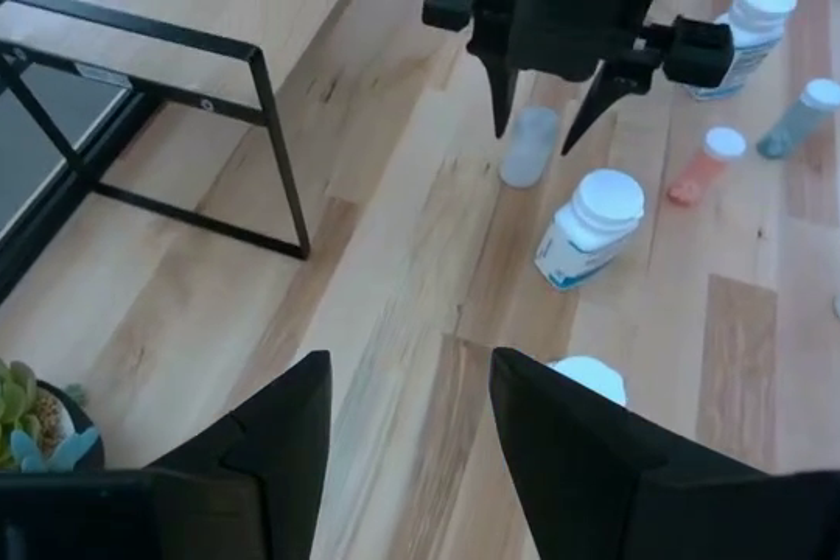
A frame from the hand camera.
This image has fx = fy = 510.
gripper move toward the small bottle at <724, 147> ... right: 24.2 centimeters, up: 2.7 centimeters and forward: 26.7 centimeters
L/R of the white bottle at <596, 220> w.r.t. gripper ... right
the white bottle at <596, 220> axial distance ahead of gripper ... 20.4 centimeters
